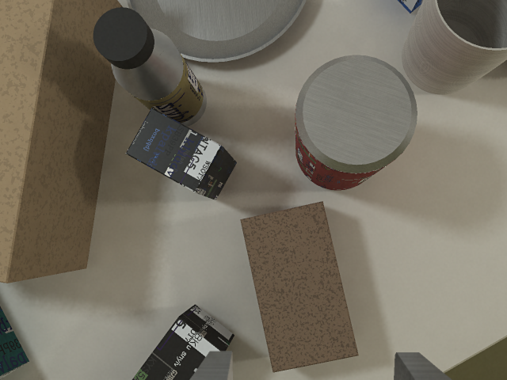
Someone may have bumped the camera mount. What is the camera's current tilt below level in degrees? 83 deg
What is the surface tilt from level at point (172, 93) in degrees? 90 deg
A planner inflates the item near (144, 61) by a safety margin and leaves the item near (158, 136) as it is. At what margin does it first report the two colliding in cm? 0.3 cm
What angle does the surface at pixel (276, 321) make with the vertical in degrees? 90 deg
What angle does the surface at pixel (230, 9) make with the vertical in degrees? 90 deg
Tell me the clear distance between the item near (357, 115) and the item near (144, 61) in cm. 7.9 cm
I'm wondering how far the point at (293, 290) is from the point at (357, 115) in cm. 13.4 cm
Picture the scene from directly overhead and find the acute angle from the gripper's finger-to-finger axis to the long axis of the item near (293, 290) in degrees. 78 deg
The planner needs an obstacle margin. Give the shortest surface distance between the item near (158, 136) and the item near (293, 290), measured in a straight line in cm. 3.0 cm
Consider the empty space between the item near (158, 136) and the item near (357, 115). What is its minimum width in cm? 4.8 cm
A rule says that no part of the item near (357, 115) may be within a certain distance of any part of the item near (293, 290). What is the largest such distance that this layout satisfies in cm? 1.3 cm
